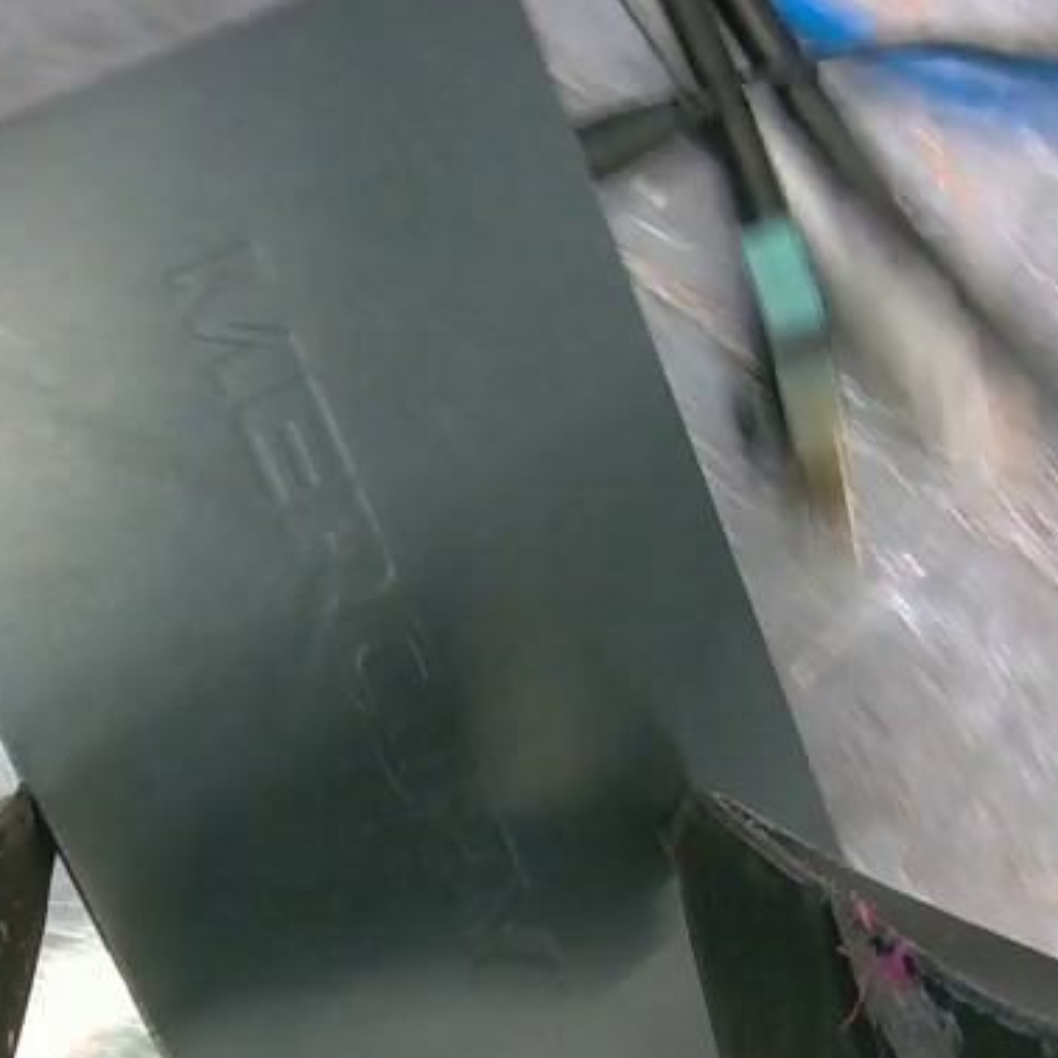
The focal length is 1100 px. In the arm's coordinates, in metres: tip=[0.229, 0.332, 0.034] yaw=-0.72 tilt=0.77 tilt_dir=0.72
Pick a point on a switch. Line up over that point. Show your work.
Switch: pixel (331, 614)
Going straight down, the gripper lands at: (364, 821)
Error right in the picture ≈ -0.004 m
Error up in the picture ≈ 0.029 m
Picture right, in the arm's axes = (cos(yaw), sin(yaw)) = (cos(-0.72), sin(-0.72)) = (0.752, -0.659)
Picture up, in the arm's axes = (-sin(yaw), cos(yaw)) = (0.659, 0.752)
Move = error right × picture right + error up × picture up = -0.004 × (0.752, -0.659) + 0.029 × (0.659, 0.752) = (0.016, 0.024) m
Target = tip + move = (0.229, 0.332) + (0.016, 0.024) = (0.245, 0.356) m
Distance to move = √(0.016² + 0.024²) = 0.029 m
Lined up before moving (within 0.02 m)? 0.029 ≥ 0.02, so no
